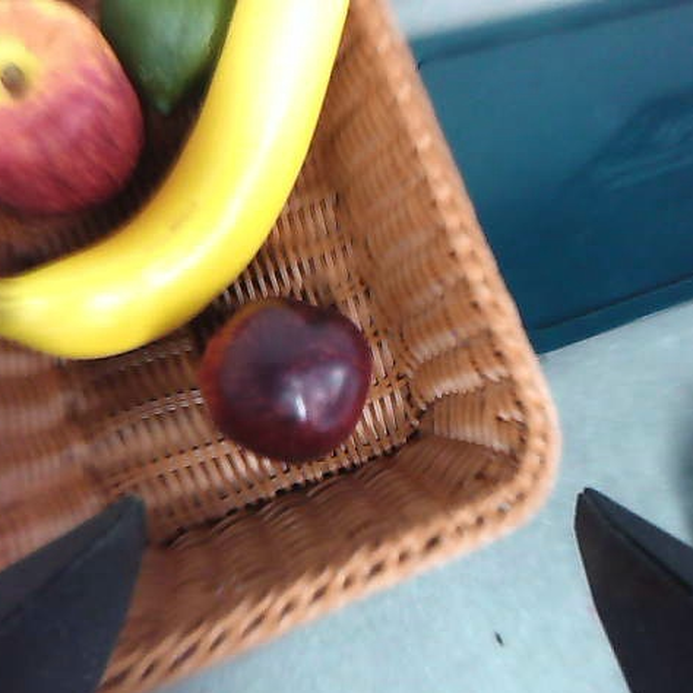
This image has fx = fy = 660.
> A vertical partition drawn in the image halfway between the banana and the plum splits the picture in two. Which part holds the plum: left or right?
right
> If the red apple tows the banana behind it, which way is the pair heading in the image, right or left?
left
> With image rows numbered from the top starting at zero, is the row number of the banana larger than that of the plum?
no
> From the camera's view, which of right or left makes the statement 'the red apple lies to the ___ of the green fruit near x=170, y=35' true?
left
> Tapping the green fruit near x=170, y=35 on its left side as the camera sees it: will that move the green fruit near x=170, y=35 away from the plum?
no
